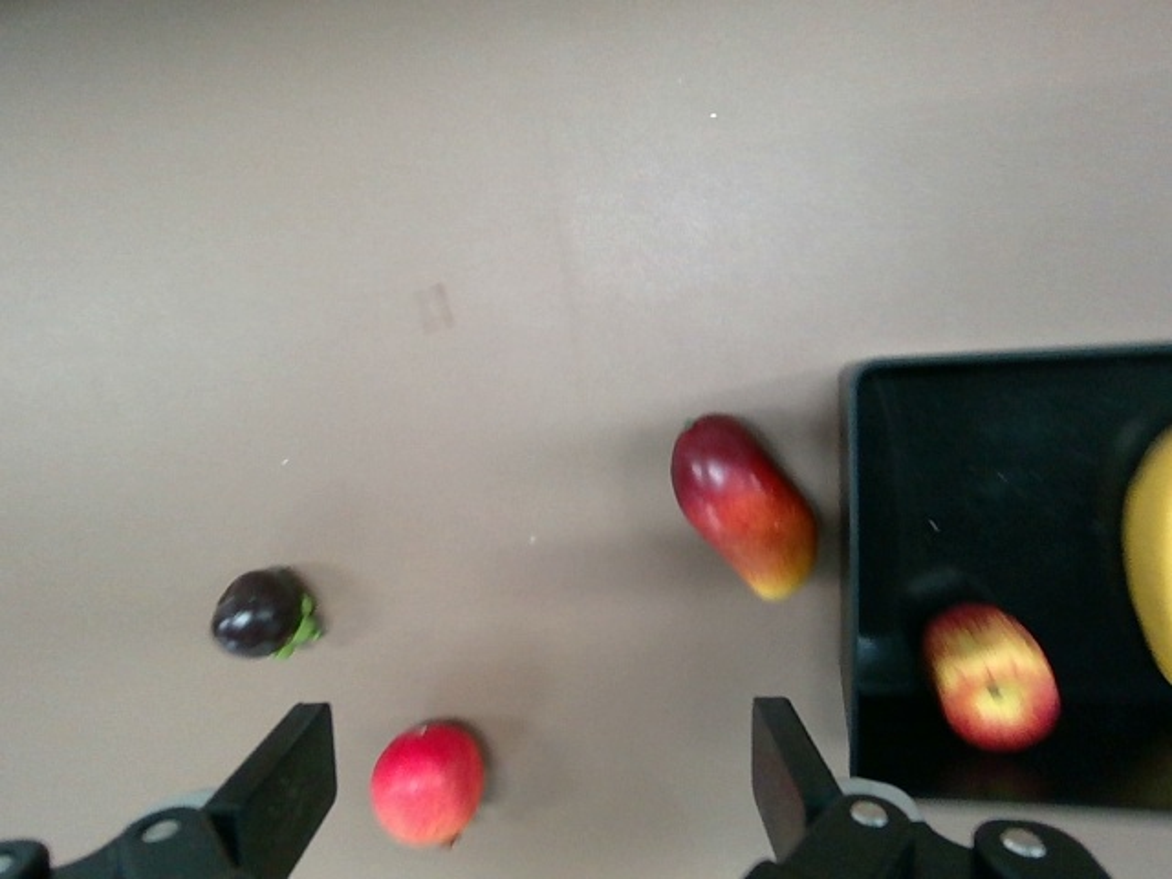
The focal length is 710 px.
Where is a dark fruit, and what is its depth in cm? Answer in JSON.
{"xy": [262, 618], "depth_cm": 49.3}
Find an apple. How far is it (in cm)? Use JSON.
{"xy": [991, 672], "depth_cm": 39.1}
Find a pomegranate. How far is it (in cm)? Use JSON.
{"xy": [429, 773], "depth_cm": 48.1}
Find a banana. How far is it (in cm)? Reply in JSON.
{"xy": [1145, 522], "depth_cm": 40.7}
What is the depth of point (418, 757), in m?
0.487
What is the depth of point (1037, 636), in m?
0.447
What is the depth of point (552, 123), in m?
0.439
